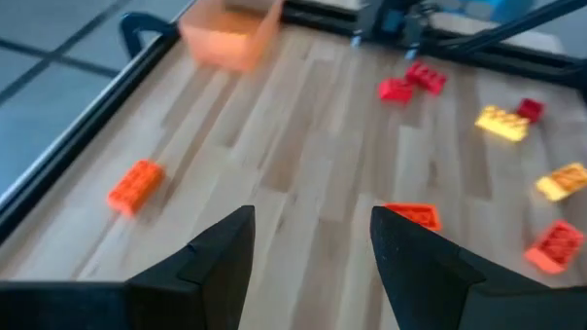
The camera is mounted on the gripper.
To list the orange brick at (552, 252) after the orange-red block at (142, 180) when naming things across the image from one edge to the other, which edge, left or right, do you begin at? left
If a vertical line is drawn on the image halfway between the orange brick at (552, 252) and the orange-red block at (142, 180), is the orange-red block at (142, 180) to its right or left? left
